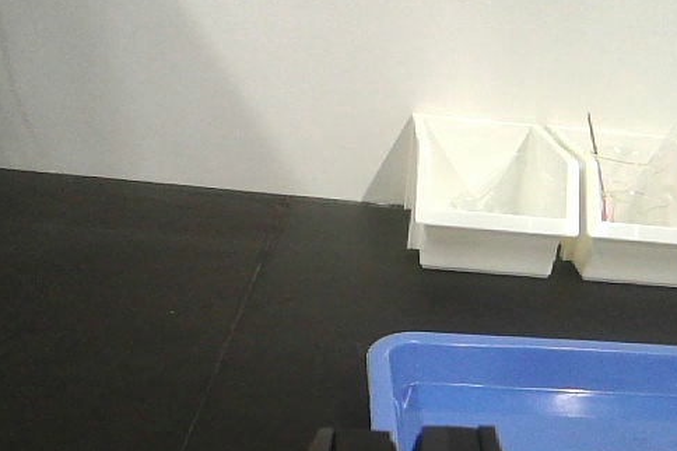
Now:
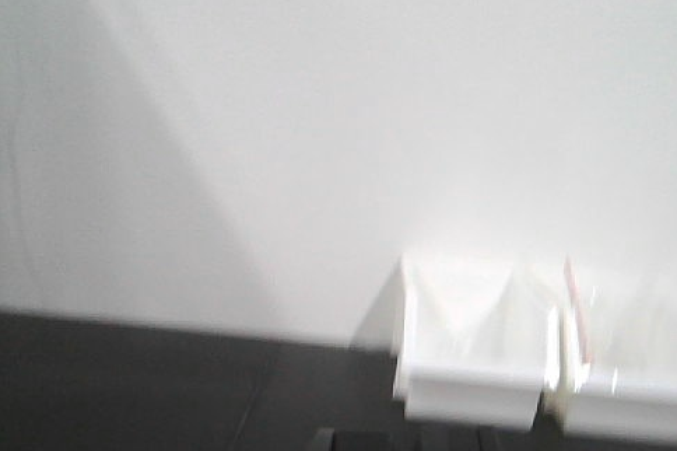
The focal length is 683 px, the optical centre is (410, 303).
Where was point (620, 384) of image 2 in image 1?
[642, 234]
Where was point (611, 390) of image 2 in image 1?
[633, 239]
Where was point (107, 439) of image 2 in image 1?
[119, 287]
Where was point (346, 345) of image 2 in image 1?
[358, 198]
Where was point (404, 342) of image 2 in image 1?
[418, 198]
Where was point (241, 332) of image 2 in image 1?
[249, 190]
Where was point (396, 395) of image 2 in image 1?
[410, 247]
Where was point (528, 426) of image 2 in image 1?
[546, 272]
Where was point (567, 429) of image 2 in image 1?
[586, 274]
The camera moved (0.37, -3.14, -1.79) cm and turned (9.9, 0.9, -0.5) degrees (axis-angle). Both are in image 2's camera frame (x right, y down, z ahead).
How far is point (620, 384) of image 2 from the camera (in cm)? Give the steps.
In image 1: (642, 234)
Lens distortion: small
With the camera's turn undone = (642, 234) rotated by (-9.9, -0.9, 0.5) degrees = (630, 354)
Parallax in y = 354 - 384 = -30 px
Pixels from centre = 354 - 303 = 51 px
Depth = (focal length * move down - pixels from centre * move ahead) / parallax = (683 * (-3.14) - 51 * (-1.79)) / (-30) = (-2144.62 - (-91.29)) / (-30) = -2053.33 / (-30) = 68.4 cm
